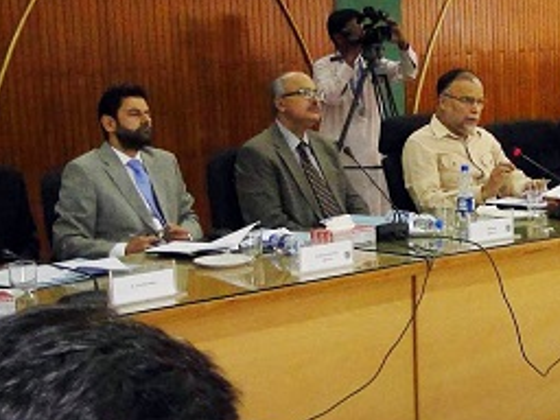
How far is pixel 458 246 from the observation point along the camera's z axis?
13.2 ft

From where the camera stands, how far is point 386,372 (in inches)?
151

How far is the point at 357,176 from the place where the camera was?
18.1 feet

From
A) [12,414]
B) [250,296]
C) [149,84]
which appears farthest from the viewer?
[149,84]

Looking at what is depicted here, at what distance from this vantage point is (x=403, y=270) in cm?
379

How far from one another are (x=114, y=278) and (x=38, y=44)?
2.35 m

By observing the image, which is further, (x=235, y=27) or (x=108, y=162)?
(x=235, y=27)

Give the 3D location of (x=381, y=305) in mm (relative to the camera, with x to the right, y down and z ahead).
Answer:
(298, 278, 3796)

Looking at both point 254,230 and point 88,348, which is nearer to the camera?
point 88,348

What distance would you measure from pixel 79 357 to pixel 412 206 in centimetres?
423

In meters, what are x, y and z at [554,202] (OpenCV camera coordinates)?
(0.93, -0.03, 4.34)

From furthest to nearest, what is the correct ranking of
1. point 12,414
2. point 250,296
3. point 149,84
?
point 149,84
point 250,296
point 12,414

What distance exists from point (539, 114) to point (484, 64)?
51 cm

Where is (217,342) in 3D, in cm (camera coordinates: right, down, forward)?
(-16, 35, 344)

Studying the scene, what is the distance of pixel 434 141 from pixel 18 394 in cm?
419

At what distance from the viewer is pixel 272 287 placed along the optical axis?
3.52 m

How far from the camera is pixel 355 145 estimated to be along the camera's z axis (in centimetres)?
595

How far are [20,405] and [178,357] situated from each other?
130mm

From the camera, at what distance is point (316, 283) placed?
11.8 ft

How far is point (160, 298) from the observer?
336 centimetres

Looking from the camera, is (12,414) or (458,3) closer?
(12,414)

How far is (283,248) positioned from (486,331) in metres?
0.70

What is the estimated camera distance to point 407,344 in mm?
3877
